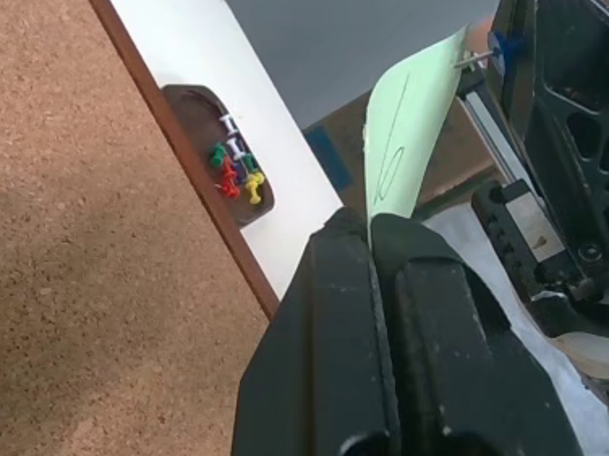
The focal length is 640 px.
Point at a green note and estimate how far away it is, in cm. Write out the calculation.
Location: (408, 104)
Opposite edges: (368, 108), (438, 133)
Size in pixels = sqrt((438 - 368)**2 + (133 - 108)**2) = 74 px
Real size ~ 1.5 cm
Distance from the camera = focal length * real size / size in pixels = 640 * 1.5 / 74 = 13.0 cm
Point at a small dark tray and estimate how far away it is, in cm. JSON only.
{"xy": [196, 105], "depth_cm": 38.1}
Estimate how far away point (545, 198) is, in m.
0.133
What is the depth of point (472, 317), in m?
0.068
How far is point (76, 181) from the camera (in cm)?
22.8
